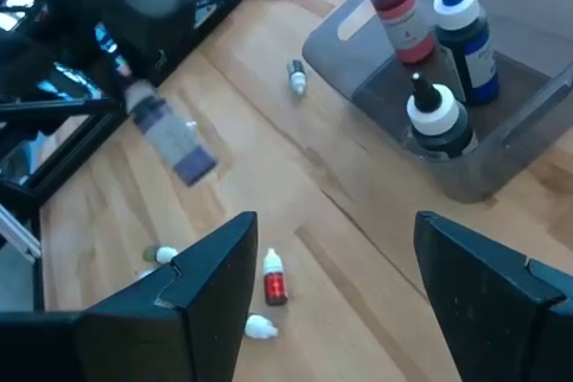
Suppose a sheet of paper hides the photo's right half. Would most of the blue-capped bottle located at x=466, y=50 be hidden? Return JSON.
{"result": "yes"}

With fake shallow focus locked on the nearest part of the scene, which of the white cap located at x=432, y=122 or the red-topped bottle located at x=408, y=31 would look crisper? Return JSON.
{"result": "the white cap"}

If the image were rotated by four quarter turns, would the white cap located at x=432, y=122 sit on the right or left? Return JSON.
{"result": "right"}

